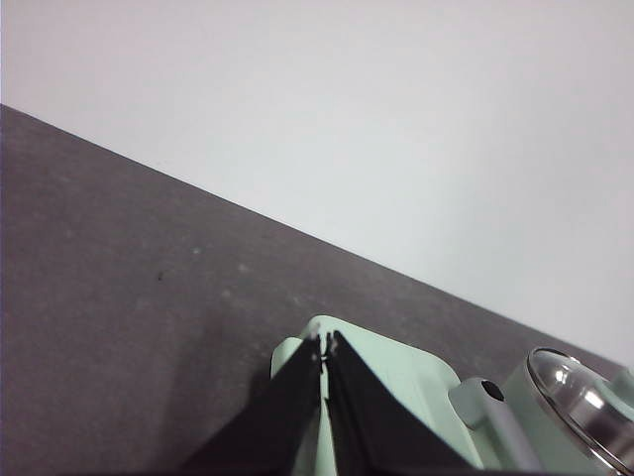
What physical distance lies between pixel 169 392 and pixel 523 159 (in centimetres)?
67.5

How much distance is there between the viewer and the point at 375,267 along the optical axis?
82.2 cm

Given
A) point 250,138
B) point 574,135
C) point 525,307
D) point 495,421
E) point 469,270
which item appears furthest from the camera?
point 525,307

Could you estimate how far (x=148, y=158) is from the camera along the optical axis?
0.709 m

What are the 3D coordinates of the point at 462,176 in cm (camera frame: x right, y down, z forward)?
(23.8, -10.8, 78.1)

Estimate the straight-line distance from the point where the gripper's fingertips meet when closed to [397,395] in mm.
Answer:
261

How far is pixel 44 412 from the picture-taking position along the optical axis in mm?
307

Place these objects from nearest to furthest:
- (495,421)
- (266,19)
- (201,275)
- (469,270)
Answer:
(495,421) < (201,275) < (266,19) < (469,270)

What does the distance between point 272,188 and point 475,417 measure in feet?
1.630

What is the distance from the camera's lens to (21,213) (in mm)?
468

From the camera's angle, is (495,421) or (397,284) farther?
(397,284)

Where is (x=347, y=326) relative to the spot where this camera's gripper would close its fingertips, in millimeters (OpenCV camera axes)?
(21, 56, 288)

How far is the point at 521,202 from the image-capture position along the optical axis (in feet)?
2.688

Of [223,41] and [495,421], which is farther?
[223,41]

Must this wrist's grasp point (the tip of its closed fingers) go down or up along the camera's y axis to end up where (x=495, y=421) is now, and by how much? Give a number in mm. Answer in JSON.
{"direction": "down", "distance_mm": 112}

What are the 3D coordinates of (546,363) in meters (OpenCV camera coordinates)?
(0.213, 0.120, 0.436)

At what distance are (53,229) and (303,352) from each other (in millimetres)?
461

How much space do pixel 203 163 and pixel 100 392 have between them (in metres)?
0.450

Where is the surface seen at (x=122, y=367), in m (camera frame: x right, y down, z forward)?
(-0.165, 0.105, 0.369)

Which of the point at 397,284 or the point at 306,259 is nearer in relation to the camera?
the point at 306,259

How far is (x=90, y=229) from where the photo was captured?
0.503 meters

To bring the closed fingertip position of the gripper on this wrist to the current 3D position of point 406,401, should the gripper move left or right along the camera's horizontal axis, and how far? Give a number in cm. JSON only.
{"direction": "right", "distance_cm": 6.6}

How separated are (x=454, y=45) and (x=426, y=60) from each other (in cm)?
4.6

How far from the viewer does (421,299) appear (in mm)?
793

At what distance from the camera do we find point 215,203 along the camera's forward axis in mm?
720

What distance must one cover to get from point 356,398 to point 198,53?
26.05 inches

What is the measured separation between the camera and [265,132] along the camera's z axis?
710 mm
